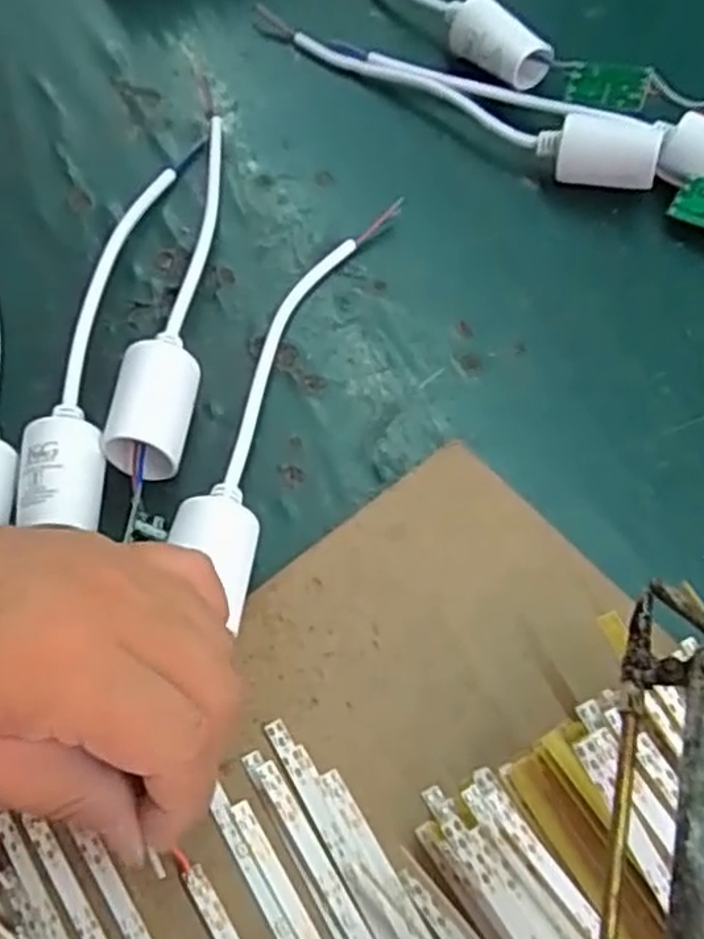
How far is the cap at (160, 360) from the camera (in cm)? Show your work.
Opposite edges: (220, 117), (132, 474)
Physical size ≈ 14.6 cm
Size in pixels = √((220 − 132)² + (474 − 117)²) = 368 px
Focal length ≈ 840 px
Depth = focal length × physical size ÷ size in pixels = 840 × 14.6 ÷ 368 = 33.3 cm
